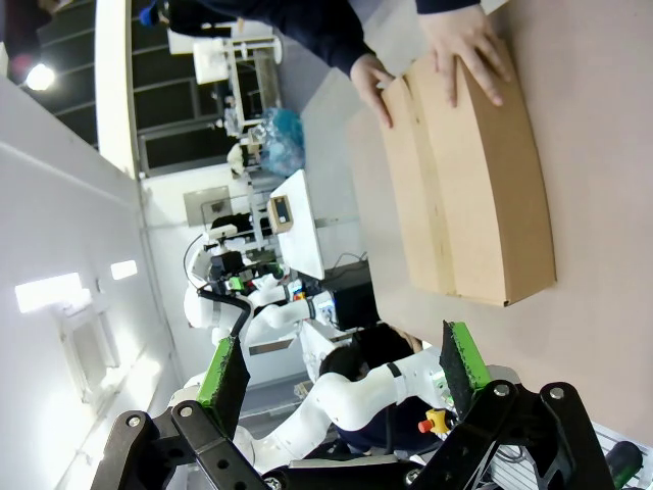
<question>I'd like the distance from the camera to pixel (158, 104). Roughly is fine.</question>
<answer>4.9 metres.</answer>
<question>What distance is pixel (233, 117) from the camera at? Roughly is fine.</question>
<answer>4.5 metres.</answer>
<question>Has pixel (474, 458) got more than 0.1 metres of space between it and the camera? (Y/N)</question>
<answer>N.</answer>
